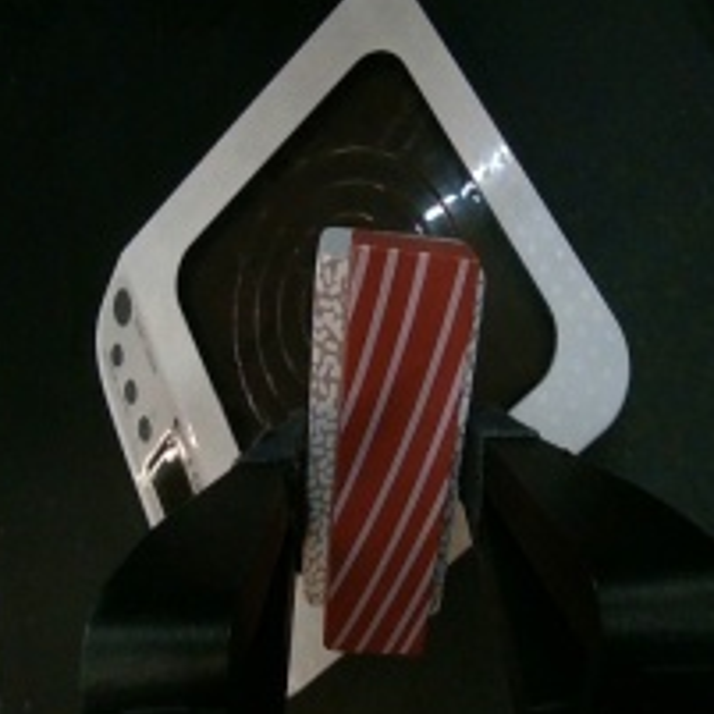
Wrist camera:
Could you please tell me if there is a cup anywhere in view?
No, there isn't one.

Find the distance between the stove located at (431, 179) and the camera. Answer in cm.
20.9

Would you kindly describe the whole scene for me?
A black gripper is holding a toy-like piece of salmon sushi, with a red top crossed by pale stripes and a speckled white side resembling rice. Behind it is what looks like a cooktop with a silvery frame, a dark center marked with rings, and a row of dark round spots. The surrounding surface is very dark.

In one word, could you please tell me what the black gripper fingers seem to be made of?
Plastic

